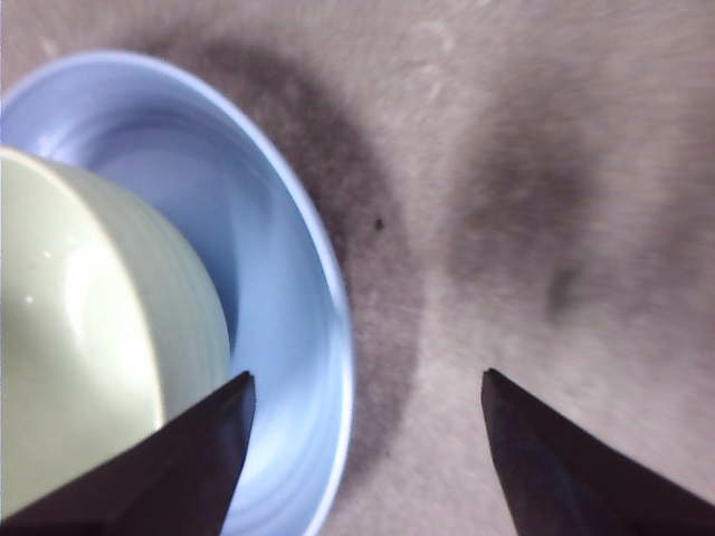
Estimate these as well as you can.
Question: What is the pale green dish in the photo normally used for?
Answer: Holding food or drink.

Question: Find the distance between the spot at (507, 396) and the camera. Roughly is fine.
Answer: 10 centimetres

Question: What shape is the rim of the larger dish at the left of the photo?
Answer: The rim is rounded, like a circle or oval.

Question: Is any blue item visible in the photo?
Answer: Yes, there is.

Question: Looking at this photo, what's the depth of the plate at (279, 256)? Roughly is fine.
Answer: 17 centimetres

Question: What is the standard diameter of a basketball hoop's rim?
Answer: A standard basketball rim is 18 inches, or about 46 centimetres, across.

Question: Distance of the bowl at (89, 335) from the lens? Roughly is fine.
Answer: 21 centimetres

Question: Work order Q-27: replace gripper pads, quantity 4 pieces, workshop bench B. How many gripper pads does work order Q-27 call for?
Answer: The work order calls for 4 pieces.

